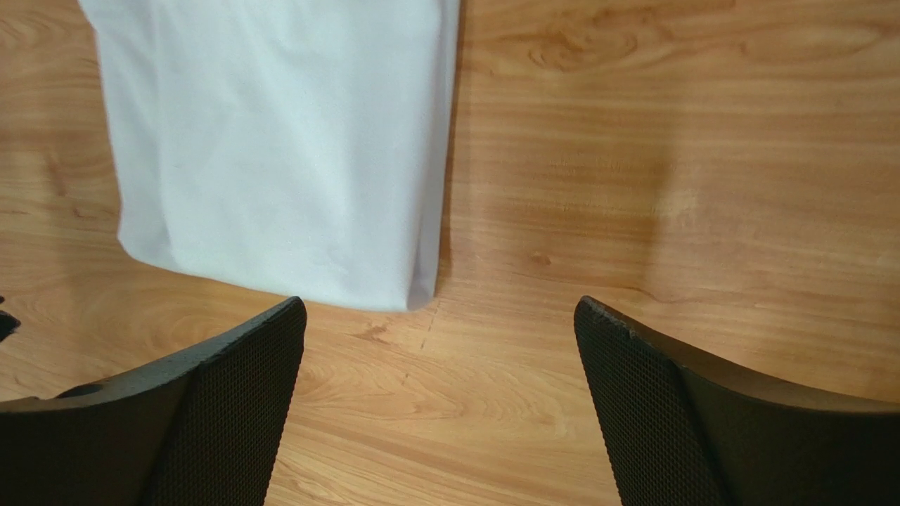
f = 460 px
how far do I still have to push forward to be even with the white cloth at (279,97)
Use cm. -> 14.4
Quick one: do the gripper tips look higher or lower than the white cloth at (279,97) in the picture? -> Lower
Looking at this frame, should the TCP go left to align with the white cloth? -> Yep
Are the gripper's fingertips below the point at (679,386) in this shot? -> Nope
